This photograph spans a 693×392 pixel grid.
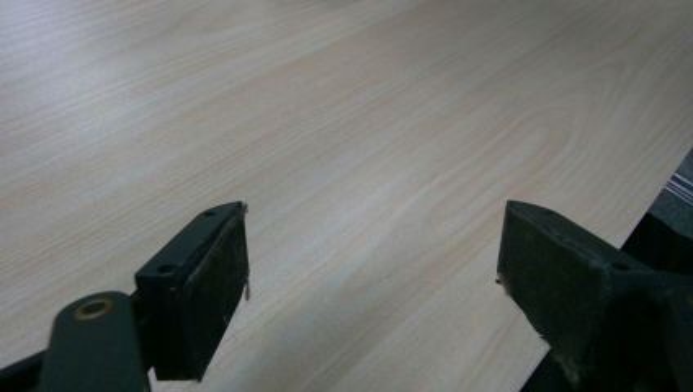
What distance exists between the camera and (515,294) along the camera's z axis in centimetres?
9.1

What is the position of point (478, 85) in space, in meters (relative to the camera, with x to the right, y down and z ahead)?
(0.081, -0.069, 0.219)

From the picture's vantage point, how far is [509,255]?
0.305 ft

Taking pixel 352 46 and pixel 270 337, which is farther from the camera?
pixel 352 46

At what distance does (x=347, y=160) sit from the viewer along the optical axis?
0.17m

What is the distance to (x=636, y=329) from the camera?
61mm

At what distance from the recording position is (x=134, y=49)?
201 millimetres

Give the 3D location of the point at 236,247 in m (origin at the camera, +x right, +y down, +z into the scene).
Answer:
(-0.029, 0.013, 0.093)

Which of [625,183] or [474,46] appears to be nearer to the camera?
[625,183]

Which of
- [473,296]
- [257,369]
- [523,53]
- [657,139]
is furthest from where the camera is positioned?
[523,53]

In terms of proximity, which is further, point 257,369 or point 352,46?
point 352,46

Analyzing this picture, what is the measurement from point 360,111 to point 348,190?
0.05 m

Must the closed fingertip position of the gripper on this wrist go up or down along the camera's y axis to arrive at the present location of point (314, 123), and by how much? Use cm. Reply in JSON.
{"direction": "up", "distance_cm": 4.6}

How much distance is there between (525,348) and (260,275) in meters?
0.11

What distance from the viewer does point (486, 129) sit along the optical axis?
19.9cm

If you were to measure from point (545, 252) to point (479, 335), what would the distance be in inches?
2.80

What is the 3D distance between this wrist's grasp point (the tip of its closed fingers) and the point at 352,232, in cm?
4.2

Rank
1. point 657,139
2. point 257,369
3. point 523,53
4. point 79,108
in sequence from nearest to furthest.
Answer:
point 257,369 → point 79,108 → point 657,139 → point 523,53

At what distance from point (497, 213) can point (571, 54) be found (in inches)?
6.36

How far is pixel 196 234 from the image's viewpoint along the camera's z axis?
0.262 feet

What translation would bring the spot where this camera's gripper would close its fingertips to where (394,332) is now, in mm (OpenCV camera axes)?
(9, 44, 20)

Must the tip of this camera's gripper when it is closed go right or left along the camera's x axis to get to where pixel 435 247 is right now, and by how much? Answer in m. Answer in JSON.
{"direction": "right", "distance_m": 0.029}

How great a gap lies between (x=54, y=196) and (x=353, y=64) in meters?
0.17

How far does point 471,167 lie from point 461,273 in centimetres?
6.0

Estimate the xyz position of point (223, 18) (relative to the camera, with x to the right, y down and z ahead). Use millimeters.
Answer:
(-79, -114, 226)

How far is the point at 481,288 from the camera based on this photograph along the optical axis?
147 mm

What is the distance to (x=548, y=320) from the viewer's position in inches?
3.04
